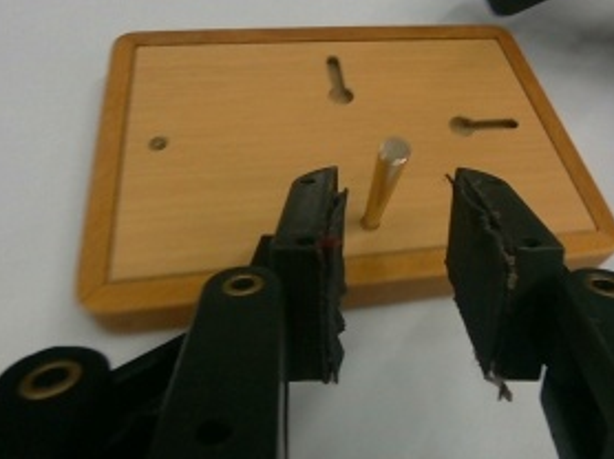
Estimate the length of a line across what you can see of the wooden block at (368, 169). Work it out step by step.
Physical size ≈ 17.2 cm
Edge pixels: (93, 182), (580, 160)
Size in pixels = √((580 - 93)² + (182 - 160)²) = 487 px
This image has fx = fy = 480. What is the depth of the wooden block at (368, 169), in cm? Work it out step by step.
Distance = focal length · physical size / size in pixels = 480 · 17.2 / 487 = 17.0 cm
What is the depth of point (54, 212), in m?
0.168
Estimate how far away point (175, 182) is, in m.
0.156
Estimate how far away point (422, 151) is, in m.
0.175
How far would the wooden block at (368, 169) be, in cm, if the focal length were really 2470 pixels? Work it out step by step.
Distance = focal length · physical size / size in pixels = 2470 · 17.2 / 487 = 87.2 cm
